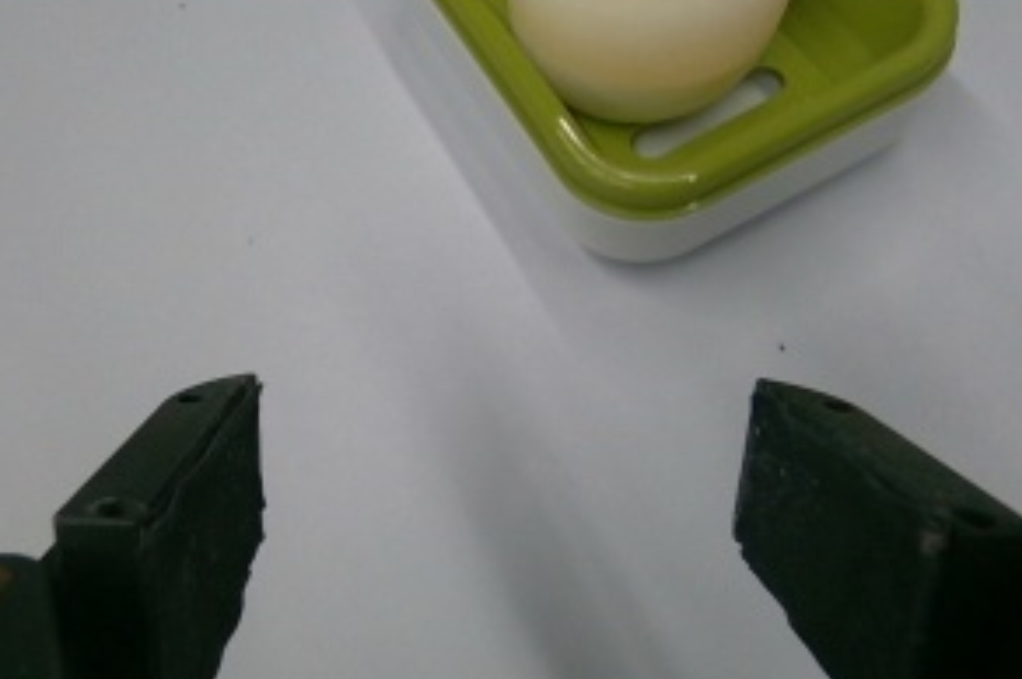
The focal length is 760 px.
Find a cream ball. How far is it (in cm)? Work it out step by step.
Position in the image: (642, 22)
Edge pixels: (516, 35), (771, 35)
Size in pixels = 771 - 516 = 255 px
Actual size ~ 5.7 cm
Distance = focal length * actual size / size in pixels = 760 * 5.7 / 255 = 17.0 cm
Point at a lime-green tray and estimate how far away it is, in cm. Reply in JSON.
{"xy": [852, 8], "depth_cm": 17.9}
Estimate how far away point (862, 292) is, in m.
0.17
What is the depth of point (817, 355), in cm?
17.1
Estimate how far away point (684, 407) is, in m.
0.17
